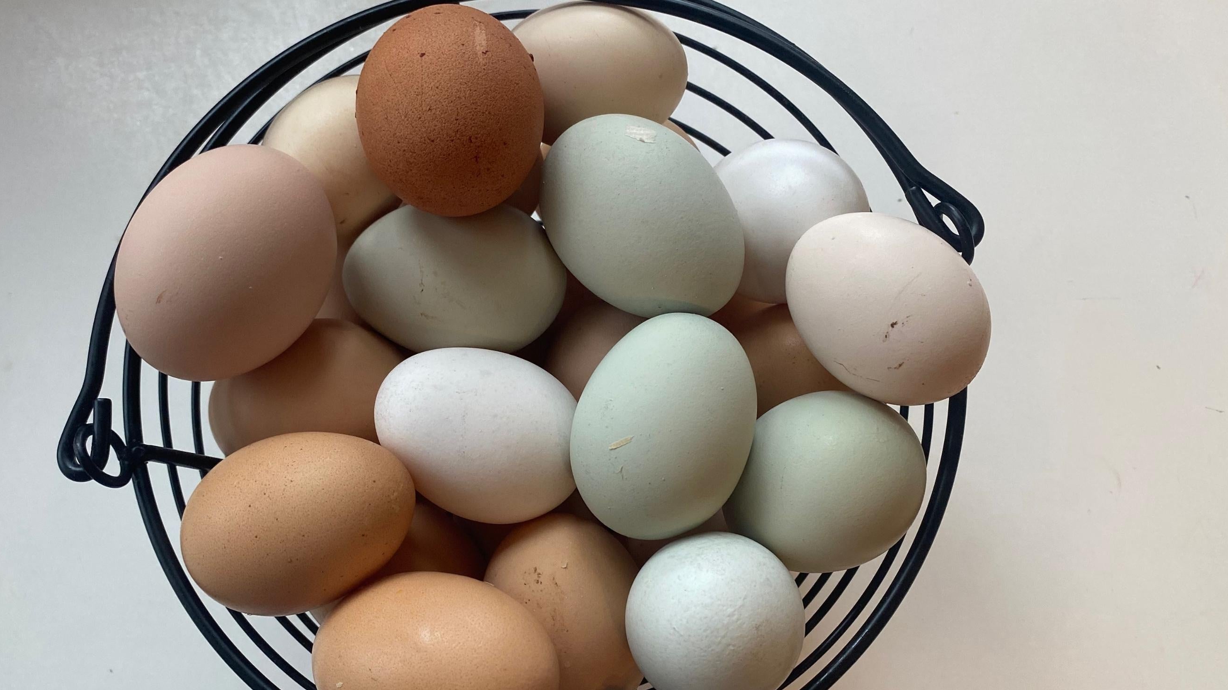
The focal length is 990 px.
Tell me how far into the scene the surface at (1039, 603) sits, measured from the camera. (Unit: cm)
31.9 cm
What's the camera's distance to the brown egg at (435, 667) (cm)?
21.3 cm
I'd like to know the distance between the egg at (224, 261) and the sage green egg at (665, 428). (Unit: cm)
10.9 cm
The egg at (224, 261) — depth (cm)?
23.1 cm
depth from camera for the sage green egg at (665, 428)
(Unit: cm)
22.5 cm
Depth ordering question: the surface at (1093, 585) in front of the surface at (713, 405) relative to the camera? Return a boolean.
false
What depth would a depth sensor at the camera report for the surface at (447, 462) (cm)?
24.1 cm
